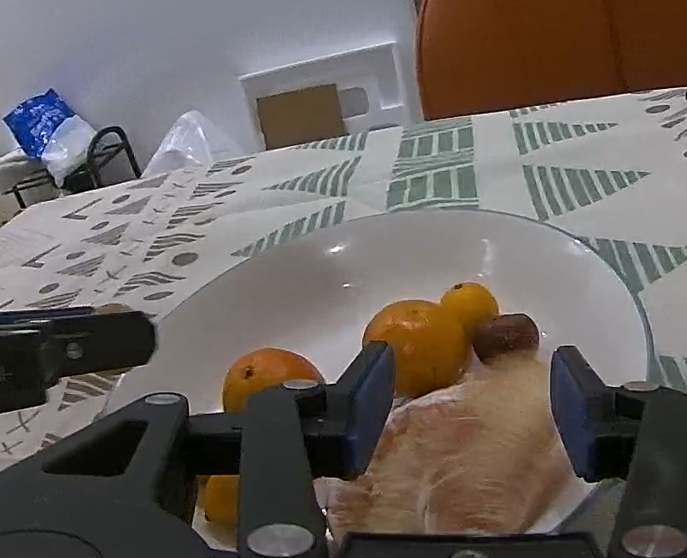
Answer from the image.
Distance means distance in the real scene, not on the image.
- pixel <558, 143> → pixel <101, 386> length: 32 centimeters.
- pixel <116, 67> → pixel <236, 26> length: 45 centimeters.
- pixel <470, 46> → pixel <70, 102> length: 173 centimeters.
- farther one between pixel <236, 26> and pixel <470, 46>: Pixel <236, 26>.
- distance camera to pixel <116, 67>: 185 centimeters.
